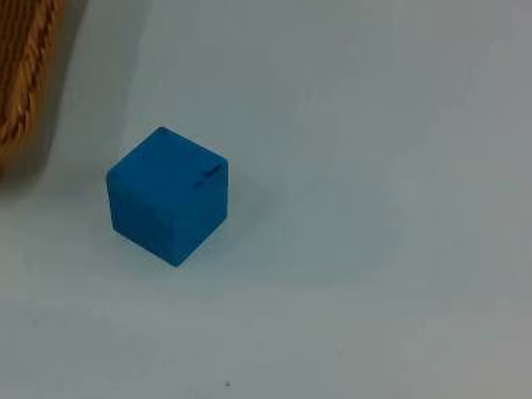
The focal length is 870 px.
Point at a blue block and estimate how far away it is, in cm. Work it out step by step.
Position in the image: (170, 184)
Opposite edges: (117, 163), (219, 223)
Span in the image = √((219 - 117)² + (223 - 163)²) = 118 px
Actual span ≈ 7.0 cm
Depth = focal length · actual span / span in the image = 870 · 7.0 / 118 = 51.6 cm
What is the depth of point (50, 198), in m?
0.54
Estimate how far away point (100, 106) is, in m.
0.59
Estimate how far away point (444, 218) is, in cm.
50.8
